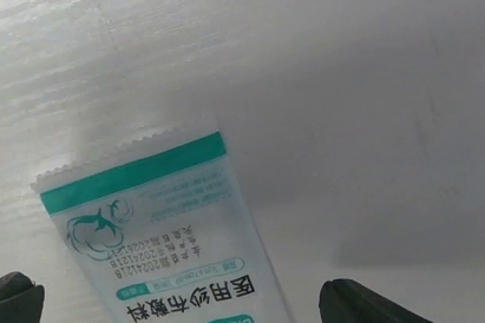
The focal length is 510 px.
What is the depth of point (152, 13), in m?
0.131
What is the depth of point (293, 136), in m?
0.143
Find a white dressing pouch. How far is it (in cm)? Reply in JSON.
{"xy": [144, 205], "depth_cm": 15.8}
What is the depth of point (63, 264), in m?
0.172
